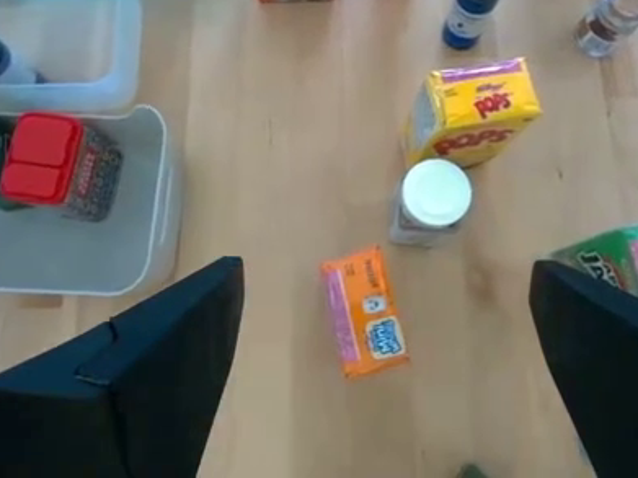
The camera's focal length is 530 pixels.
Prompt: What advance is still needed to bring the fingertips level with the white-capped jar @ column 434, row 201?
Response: Approximately 8.8 inches

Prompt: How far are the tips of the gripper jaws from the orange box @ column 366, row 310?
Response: Approximately 8.1 inches

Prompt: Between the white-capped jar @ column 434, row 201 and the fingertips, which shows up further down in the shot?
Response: The fingertips

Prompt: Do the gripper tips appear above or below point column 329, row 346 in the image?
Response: Above

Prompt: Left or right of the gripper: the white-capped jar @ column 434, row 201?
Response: Right

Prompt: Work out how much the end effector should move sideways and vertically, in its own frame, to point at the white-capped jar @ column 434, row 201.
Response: Right: 2.1 inches and down: 2.7 inches

